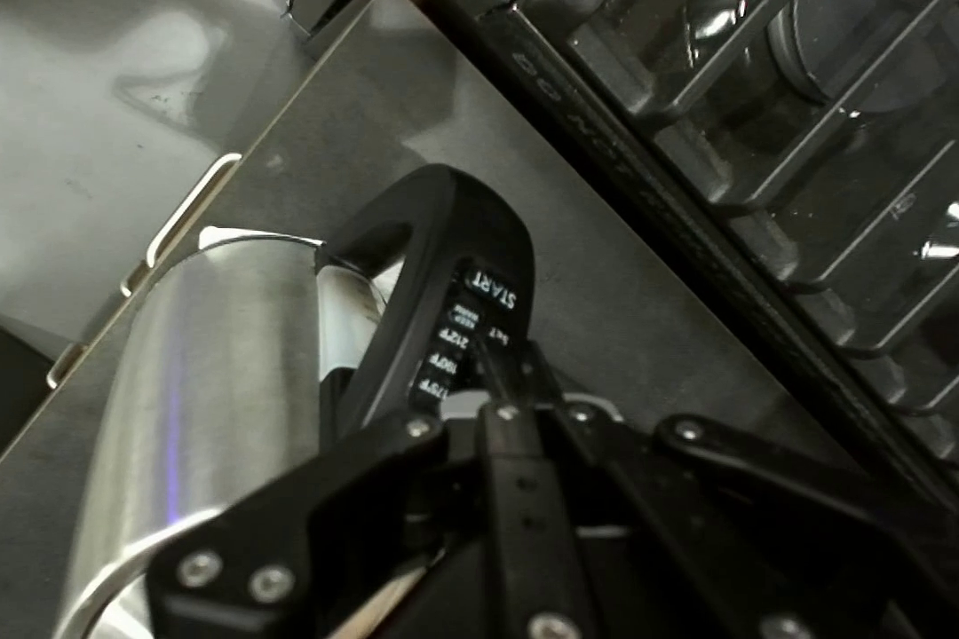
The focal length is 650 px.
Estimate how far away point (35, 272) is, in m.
1.189
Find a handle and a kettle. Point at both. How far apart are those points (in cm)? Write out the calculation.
Handle: pixel (438, 220), depth ≈ 19.8 cm
Kettle: pixel (299, 335), depth ≈ 24.0 cm
Gap across the image ≈ 6.0 cm
Depth gap = 24.0 − 19.8 = 4.2 cm
Straight-line distance = √(gap across the image² + depth gap²) = √(6.0² + 4.2²) = 7.3 cm
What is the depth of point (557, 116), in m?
0.328
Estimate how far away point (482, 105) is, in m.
0.356
